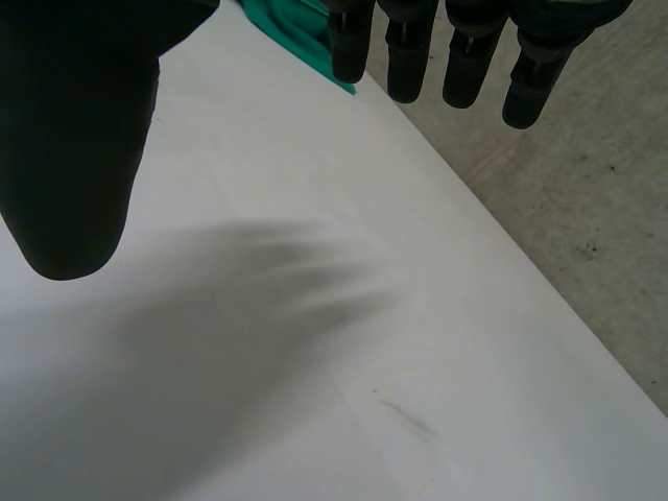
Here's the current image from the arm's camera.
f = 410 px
Prompt: What's the camera depth reading for pixel (481,91)? Tell me briefly.
Response: 66.7 centimetres.

Prompt: What's the camera depth reading for pixel (499,452)? Tell me briefly.
Response: 25.0 centimetres.

Prompt: What's the camera depth reading for the green cloth seen at (286,20)? Tell me briefly.
Response: 57.1 centimetres.

Prompt: What's the camera depth reading for pixel (644,256)? Tell me briefly.
Response: 56.0 centimetres.

Prompt: What's the camera depth reading for pixel (47,421)? Tell me briefly.
Response: 12.5 centimetres.

Prompt: What's the camera depth reading for pixel (109,457)? Tell me briefly.
Response: 12.8 centimetres.

